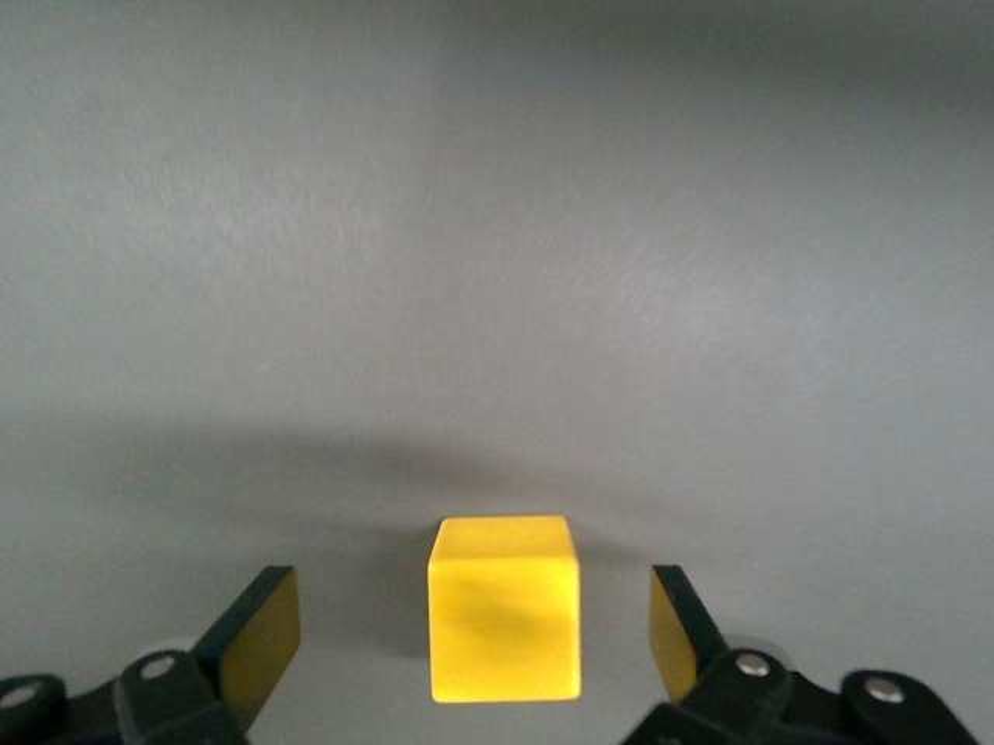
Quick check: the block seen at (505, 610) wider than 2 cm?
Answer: Yes.
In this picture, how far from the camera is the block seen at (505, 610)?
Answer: About 7.7 in.
